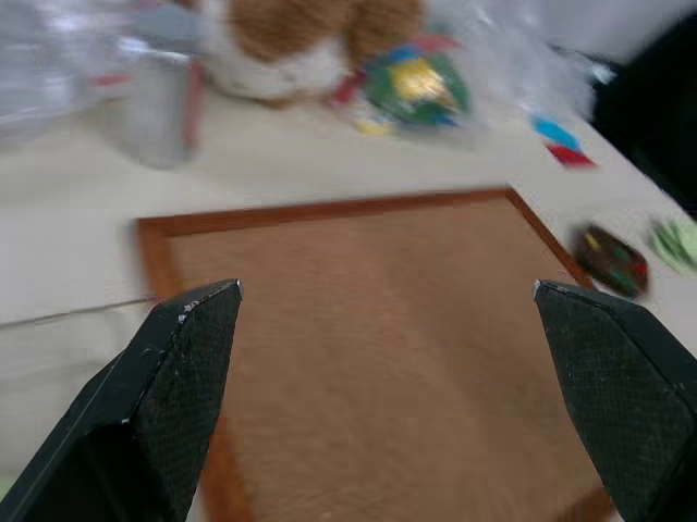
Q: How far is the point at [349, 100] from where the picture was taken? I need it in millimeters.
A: 471 millimeters.
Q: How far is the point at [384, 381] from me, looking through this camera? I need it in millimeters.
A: 285 millimeters.
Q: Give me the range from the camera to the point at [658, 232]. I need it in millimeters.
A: 587 millimeters.
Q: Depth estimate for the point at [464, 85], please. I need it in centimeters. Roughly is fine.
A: 53 centimeters.
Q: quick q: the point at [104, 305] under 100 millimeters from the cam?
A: No.
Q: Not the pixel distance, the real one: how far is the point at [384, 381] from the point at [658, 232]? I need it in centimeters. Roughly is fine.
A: 52 centimeters.
